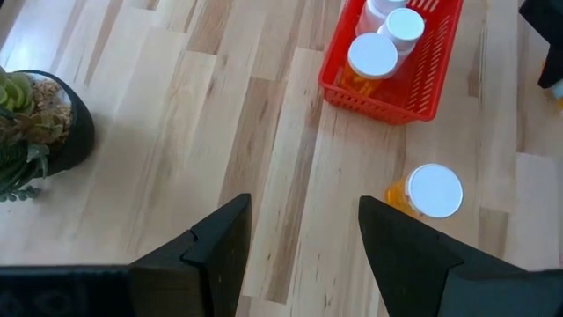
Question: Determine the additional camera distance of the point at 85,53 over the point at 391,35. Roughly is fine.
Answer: 7cm

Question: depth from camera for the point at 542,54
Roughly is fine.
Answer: 34cm

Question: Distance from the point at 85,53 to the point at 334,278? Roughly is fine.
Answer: 38cm

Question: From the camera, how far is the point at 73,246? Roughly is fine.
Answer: 28cm

